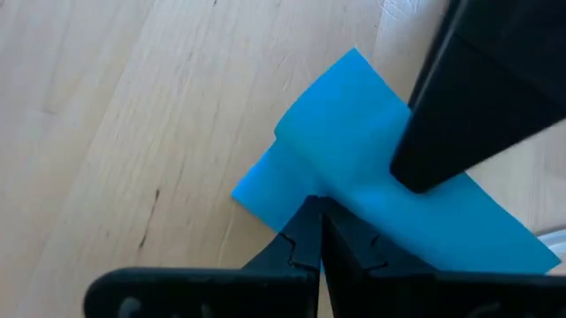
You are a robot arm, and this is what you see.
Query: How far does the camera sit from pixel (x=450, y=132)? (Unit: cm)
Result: 7.2
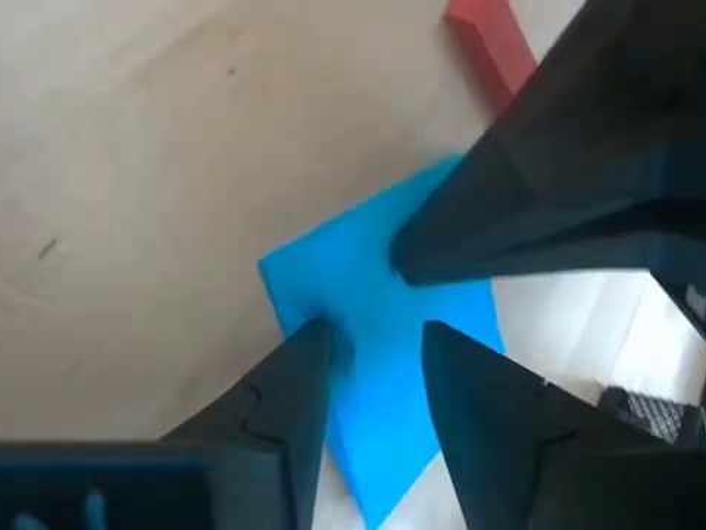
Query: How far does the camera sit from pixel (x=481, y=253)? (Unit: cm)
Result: 11.5
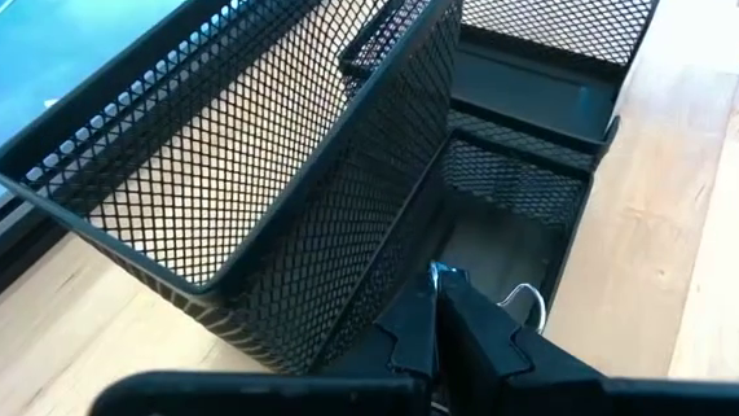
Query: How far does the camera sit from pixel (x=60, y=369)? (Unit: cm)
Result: 15.7
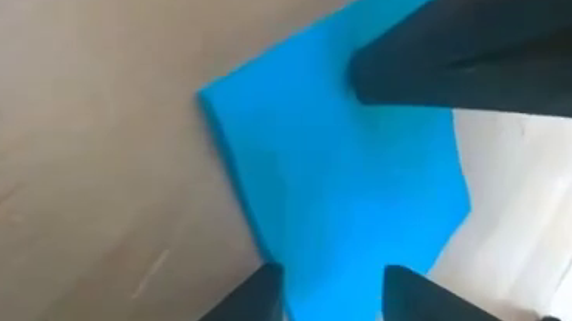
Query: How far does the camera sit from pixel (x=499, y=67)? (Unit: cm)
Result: 10.2
